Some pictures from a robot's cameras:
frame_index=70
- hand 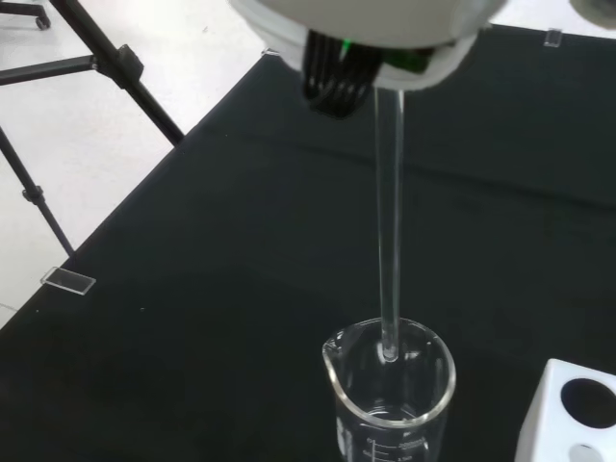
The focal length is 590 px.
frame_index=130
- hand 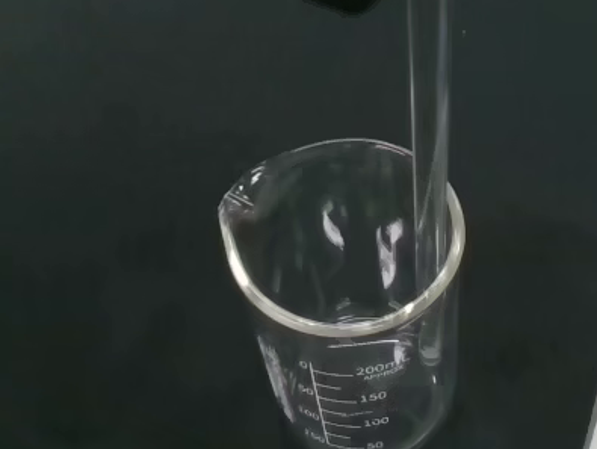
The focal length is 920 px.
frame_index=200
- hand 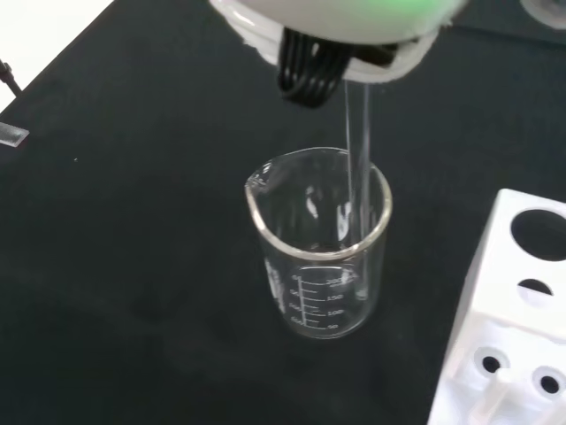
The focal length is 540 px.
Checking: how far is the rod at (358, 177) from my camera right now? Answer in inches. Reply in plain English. 11.0 in from the camera.
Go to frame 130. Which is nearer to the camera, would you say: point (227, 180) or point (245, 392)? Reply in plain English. Should be point (245, 392).
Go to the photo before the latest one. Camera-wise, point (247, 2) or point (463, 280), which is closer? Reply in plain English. point (463, 280)
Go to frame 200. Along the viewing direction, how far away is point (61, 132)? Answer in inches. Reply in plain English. Estimated at 17.5 in.
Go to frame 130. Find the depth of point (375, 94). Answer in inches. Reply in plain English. Depth: 16.7 in.
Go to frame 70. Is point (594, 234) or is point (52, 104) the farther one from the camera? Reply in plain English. My answer is point (52, 104).
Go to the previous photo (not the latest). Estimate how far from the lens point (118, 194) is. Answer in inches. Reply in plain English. Approximately 16.0 in.
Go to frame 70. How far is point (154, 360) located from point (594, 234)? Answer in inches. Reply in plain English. Approximately 15.0 in.
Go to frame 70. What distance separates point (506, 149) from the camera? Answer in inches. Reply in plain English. Around 23.8 in.
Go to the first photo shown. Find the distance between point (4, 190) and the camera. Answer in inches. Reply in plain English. 70.0 in.
